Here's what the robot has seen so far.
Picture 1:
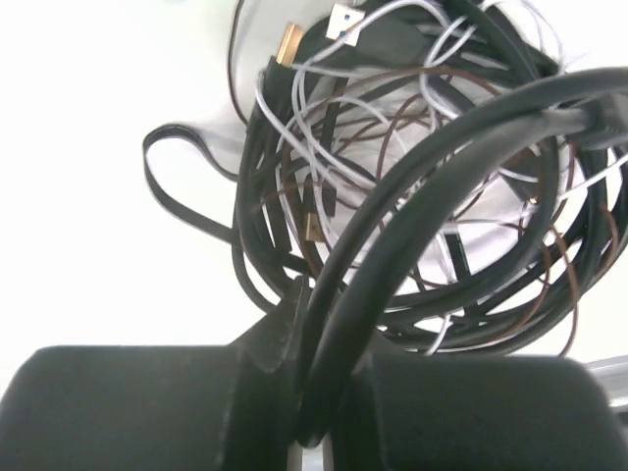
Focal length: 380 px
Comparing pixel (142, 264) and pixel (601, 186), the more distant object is pixel (142, 264).
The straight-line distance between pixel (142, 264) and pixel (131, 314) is 4 cm.
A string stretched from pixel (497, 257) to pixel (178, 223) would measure 20 cm.
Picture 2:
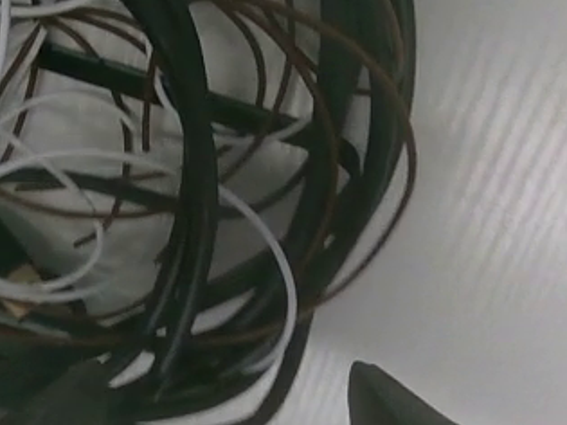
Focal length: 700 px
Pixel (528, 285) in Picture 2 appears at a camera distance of 20 cm.
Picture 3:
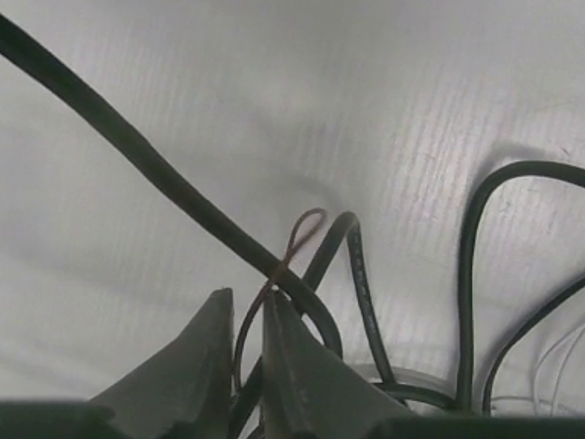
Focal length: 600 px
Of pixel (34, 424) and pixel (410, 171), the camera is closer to pixel (34, 424).
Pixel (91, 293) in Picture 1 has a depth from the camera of 27 cm.
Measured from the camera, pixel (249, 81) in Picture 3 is 23 cm away.
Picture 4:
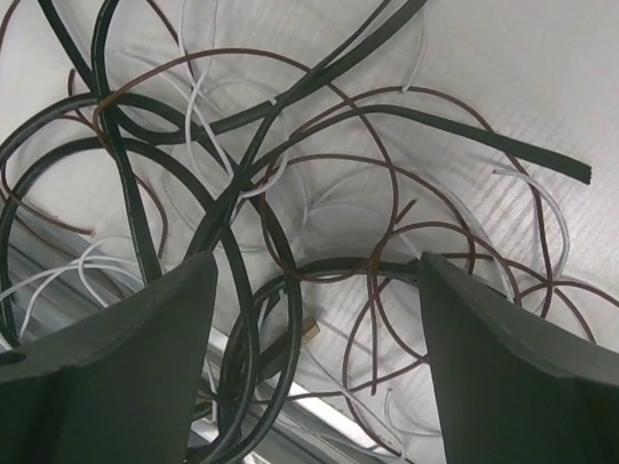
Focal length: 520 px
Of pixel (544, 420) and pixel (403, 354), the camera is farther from pixel (403, 354).
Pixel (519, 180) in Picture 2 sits 20 cm from the camera.
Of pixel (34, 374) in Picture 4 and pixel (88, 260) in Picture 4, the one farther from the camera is pixel (88, 260) in Picture 4.
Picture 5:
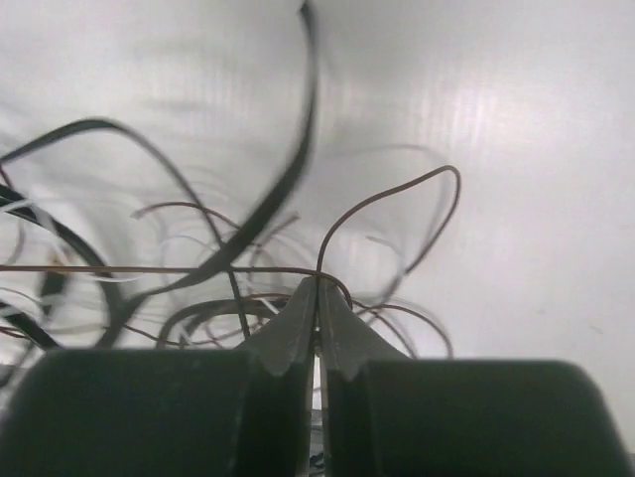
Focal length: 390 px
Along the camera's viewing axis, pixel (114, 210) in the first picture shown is 25 cm out.
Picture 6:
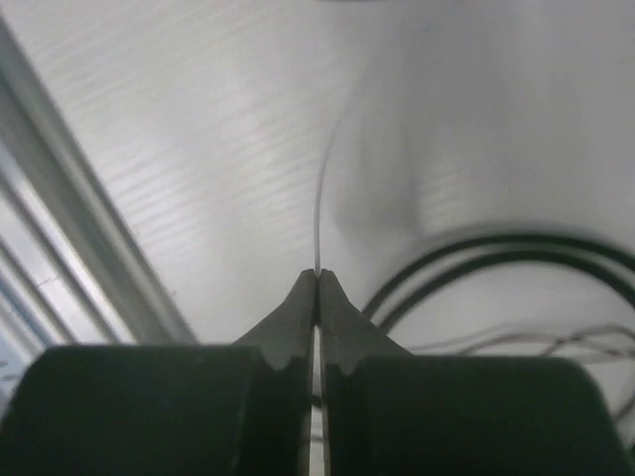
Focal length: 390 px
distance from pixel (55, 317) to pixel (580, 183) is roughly 28 cm
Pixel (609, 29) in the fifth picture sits 18 cm from the camera.
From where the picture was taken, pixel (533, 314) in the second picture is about 20 cm away.
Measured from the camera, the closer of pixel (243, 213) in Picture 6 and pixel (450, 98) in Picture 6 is pixel (450, 98) in Picture 6.
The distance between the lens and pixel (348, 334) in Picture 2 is 20 cm.
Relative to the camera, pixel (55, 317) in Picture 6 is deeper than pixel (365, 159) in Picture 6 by 7 cm.
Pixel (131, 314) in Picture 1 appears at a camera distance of 27 cm.
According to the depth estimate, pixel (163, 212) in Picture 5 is 22 cm from the camera.
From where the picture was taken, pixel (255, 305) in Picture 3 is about 24 cm away.
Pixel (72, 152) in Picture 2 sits 20 cm from the camera.
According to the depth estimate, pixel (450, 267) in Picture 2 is 20 cm from the camera.
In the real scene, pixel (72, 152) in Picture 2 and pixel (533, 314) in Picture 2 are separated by 14 cm, point to point.
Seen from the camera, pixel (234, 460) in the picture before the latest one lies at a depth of 3 cm.
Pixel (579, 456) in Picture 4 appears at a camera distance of 6 cm.
